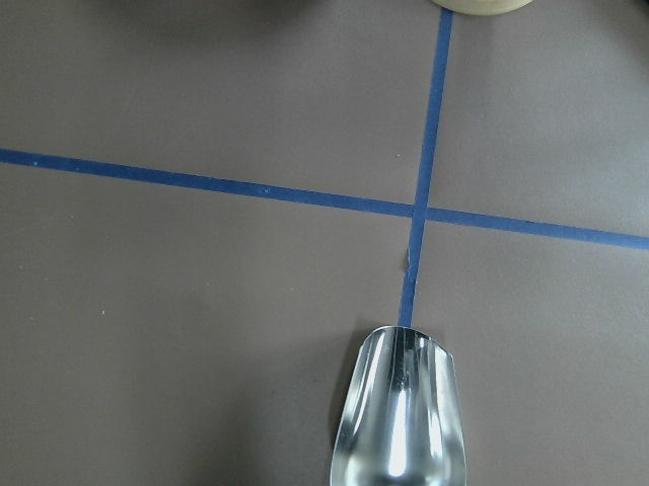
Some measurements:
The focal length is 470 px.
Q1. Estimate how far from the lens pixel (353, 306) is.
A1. 36.1 cm

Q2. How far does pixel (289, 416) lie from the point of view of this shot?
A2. 35.8 cm

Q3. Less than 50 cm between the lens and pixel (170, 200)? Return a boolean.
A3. true

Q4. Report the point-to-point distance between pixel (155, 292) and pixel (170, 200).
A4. 6.9 cm

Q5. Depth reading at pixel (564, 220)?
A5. 37.2 cm

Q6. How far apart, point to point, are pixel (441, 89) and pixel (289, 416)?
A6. 27.8 cm

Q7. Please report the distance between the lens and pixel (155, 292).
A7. 35.0 cm

